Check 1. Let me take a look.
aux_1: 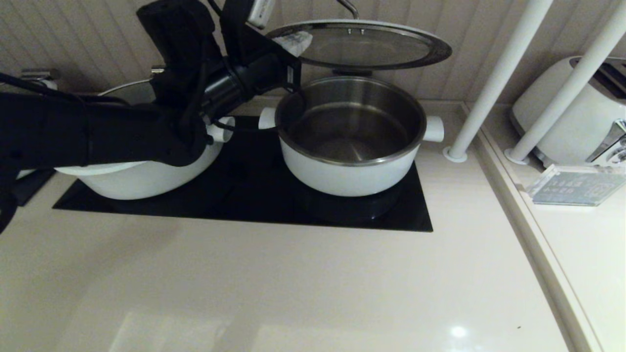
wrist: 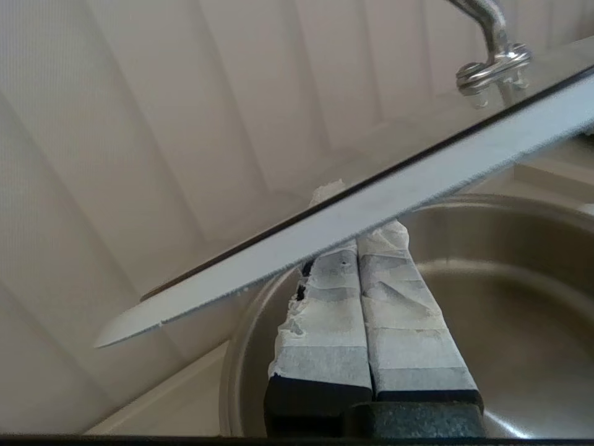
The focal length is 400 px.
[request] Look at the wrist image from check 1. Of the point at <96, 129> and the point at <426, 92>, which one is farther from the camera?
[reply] the point at <426, 92>
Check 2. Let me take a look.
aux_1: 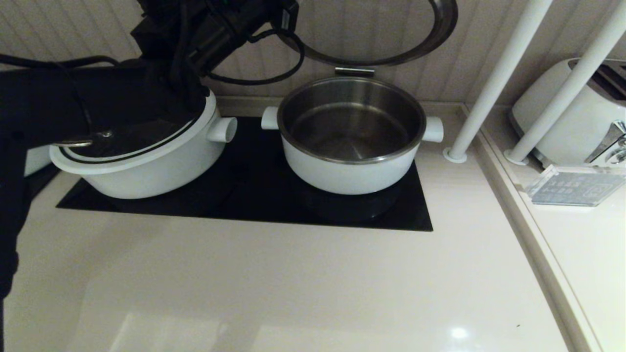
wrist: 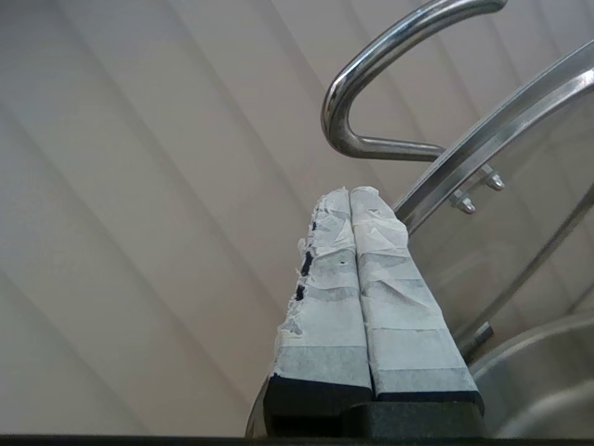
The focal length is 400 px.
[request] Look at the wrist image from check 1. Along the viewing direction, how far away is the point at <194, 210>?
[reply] 370 mm
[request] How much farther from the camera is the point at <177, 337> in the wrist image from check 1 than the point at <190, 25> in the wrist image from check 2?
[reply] 90 mm
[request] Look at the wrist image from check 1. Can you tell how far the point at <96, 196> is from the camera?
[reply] 324 mm
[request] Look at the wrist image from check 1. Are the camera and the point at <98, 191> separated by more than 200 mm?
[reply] yes
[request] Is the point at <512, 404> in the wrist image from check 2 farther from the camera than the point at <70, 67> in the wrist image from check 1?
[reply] yes
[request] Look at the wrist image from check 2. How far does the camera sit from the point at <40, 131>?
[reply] 299 mm
